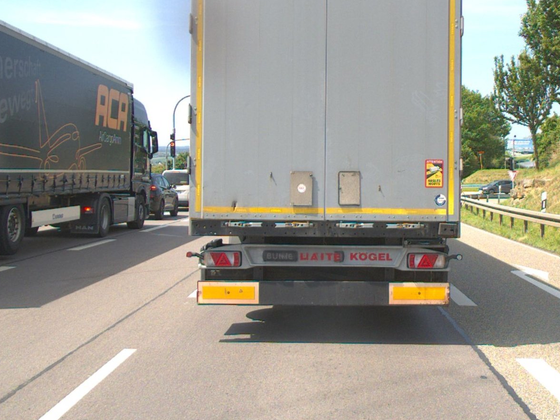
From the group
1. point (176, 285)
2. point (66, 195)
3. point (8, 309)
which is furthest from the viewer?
point (66, 195)

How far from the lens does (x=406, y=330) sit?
756 centimetres

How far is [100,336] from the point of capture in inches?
299

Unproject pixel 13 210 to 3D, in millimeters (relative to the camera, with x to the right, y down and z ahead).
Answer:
(-4789, 7, 14185)

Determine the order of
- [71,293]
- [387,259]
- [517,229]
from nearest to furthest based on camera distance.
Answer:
[387,259] → [71,293] → [517,229]

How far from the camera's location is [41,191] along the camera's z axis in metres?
15.3

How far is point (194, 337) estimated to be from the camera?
7.47 m

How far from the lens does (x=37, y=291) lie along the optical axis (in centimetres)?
1052

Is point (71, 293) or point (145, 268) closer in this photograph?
point (71, 293)

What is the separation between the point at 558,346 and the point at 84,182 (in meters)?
12.7

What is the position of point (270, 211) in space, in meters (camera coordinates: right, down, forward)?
(-0.09, 0.01, 7.06)

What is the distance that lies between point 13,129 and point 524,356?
1004 cm

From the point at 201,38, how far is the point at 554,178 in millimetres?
26783

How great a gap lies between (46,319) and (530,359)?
506cm

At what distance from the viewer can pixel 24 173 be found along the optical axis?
47.4 ft

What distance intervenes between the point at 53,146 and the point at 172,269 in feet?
13.8

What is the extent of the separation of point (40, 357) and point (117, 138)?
46.3 ft

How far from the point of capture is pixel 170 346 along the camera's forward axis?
7203mm

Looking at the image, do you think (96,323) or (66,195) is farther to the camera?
(66,195)

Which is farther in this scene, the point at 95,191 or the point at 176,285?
the point at 95,191

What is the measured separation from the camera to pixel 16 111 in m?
13.9

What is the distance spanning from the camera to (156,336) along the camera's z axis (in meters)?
7.67

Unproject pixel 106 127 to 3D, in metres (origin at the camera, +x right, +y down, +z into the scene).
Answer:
(-4.31, -1.97, 19.44)
